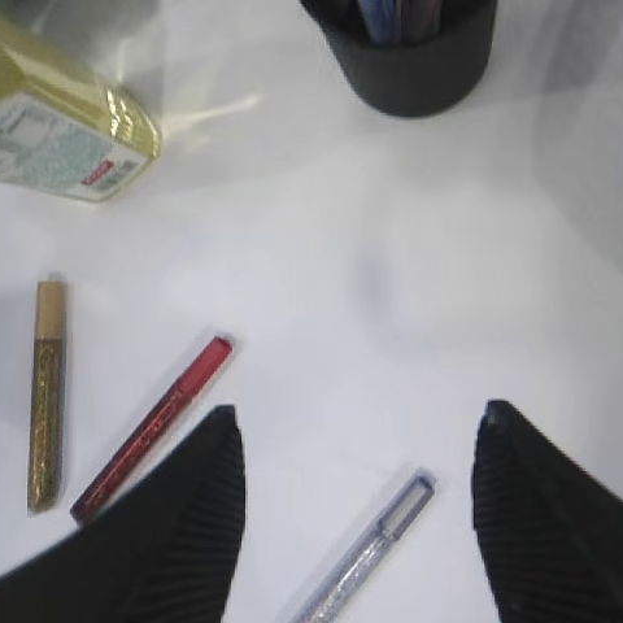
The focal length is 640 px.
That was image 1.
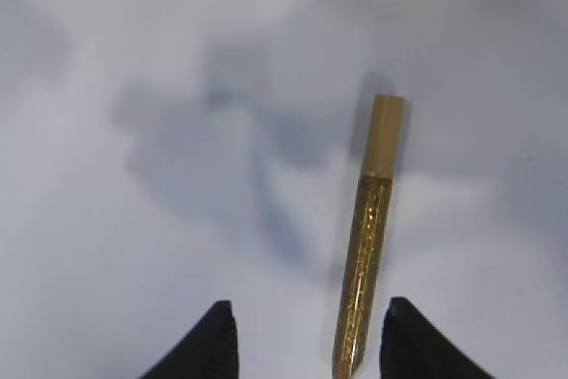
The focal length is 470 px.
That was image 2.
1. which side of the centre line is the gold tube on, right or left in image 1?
Left
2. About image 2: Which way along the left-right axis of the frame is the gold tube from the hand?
Right
